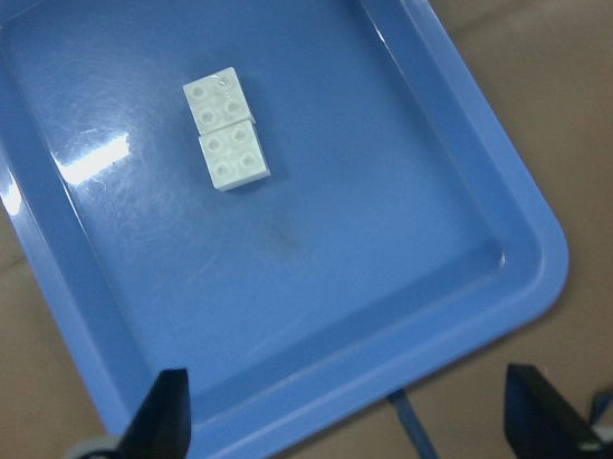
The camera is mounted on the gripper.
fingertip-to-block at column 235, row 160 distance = 0.167 m.
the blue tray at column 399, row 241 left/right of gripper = Right.
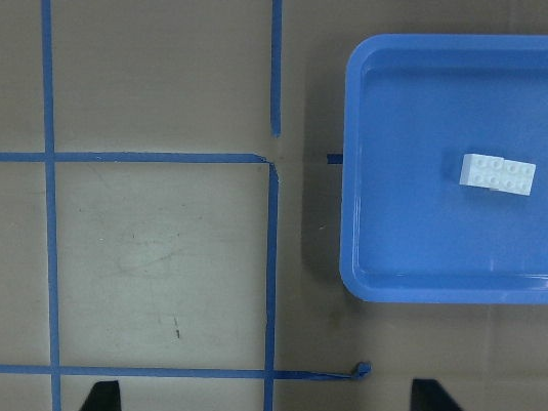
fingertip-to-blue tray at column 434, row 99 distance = 0.427 m.
